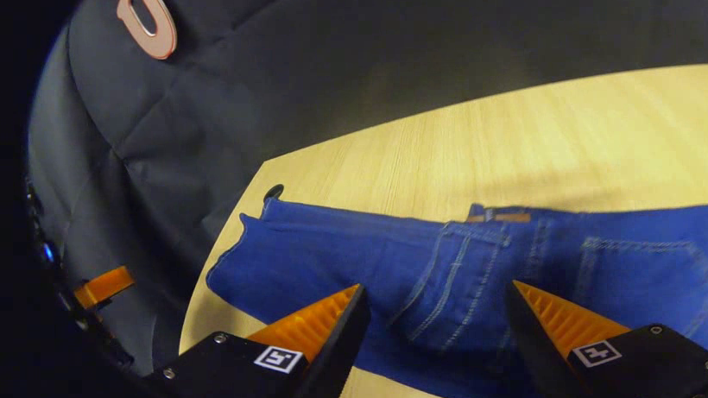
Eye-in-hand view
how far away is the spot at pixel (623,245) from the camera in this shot Around 13.6 centimetres.
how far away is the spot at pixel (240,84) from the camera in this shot Around 46.0 centimetres.
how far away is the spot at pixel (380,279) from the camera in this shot Around 27.4 centimetres.
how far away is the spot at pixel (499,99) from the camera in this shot Around 37.4 centimetres.
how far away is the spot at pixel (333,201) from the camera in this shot Around 44.7 centimetres.
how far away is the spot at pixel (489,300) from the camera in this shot Around 19.3 centimetres.
